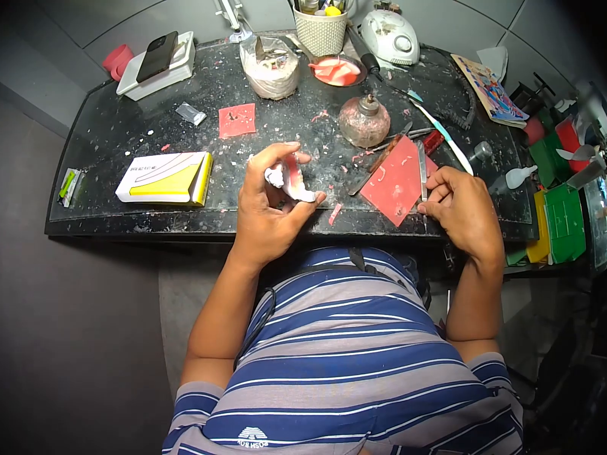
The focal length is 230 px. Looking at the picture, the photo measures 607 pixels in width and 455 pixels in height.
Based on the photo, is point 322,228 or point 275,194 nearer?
point 275,194

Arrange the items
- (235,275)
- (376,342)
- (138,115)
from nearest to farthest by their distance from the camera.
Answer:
(376,342) → (235,275) → (138,115)

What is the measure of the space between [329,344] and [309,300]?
0.235 feet

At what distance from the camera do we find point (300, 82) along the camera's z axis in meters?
0.365

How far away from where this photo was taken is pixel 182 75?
0.363 m

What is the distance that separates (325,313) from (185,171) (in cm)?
27.4

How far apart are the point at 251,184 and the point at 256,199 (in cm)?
1.9

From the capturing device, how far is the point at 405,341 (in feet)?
0.789

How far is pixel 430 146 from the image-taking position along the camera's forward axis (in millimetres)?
329

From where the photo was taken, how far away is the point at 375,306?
0.284 meters

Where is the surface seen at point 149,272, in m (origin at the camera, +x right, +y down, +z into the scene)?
(-0.816, 0.230, 1.026)

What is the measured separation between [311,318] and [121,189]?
1.142 feet

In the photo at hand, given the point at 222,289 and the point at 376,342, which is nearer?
the point at 376,342

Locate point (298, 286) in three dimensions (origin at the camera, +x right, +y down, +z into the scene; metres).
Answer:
(-0.006, 0.086, 0.335)

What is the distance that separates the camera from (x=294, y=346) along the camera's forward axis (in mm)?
259

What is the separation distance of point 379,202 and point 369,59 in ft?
0.888

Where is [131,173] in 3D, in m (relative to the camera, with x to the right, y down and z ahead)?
(-0.278, -0.094, 0.298)

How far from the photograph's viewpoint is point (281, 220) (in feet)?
0.857

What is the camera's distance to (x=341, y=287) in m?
0.307

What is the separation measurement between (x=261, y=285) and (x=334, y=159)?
0.236 metres

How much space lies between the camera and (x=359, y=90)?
0.365 meters

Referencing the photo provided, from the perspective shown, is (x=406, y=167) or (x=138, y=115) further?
(x=138, y=115)

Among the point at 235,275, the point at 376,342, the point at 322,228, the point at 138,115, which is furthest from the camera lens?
the point at 138,115
